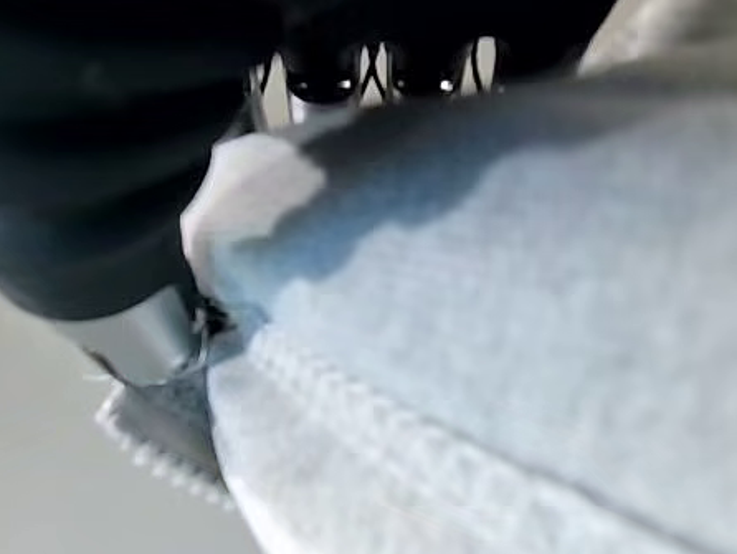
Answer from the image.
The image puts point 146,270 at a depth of 0.079 metres.
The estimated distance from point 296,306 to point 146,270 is 0.025 metres.
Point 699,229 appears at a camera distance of 0.071 metres.
